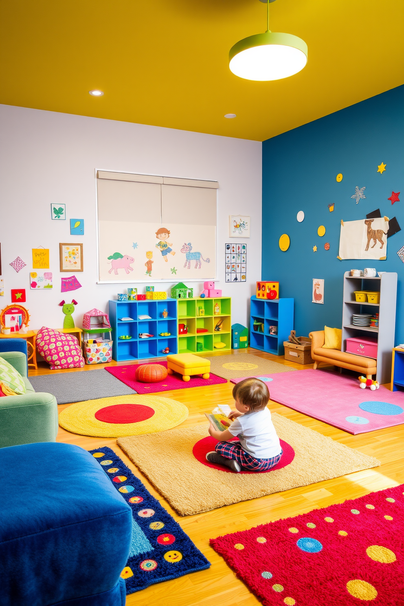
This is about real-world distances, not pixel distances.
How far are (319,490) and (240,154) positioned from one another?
5314mm

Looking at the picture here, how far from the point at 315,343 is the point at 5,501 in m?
4.31

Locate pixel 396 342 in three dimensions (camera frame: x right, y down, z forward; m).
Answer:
(2.06, 0.42, 4.68)

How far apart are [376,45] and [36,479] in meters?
4.06

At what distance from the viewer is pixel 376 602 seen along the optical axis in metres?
1.65

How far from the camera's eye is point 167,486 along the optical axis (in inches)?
98.1

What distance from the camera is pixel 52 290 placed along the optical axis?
18.1 ft

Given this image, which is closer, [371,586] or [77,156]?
[371,586]

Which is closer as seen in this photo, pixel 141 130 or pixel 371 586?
pixel 371 586

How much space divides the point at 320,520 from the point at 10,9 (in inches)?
154

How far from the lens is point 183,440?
312cm

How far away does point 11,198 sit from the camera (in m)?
5.22

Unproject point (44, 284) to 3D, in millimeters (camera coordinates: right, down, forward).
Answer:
(-1946, -224, 5449)

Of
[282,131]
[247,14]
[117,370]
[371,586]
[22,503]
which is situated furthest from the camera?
[282,131]

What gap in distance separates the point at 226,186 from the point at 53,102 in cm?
262

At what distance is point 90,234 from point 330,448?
13.1ft

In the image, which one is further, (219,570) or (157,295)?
(157,295)

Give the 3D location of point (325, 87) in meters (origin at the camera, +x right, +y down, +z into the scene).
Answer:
(1.28, -2.24, 4.58)

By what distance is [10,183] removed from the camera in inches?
205

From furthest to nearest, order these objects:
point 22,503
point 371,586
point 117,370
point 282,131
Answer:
point 282,131 → point 117,370 → point 371,586 → point 22,503

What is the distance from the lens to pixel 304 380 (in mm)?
4703

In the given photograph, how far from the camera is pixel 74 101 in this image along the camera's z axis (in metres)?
5.00

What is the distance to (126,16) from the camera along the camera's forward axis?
3295mm
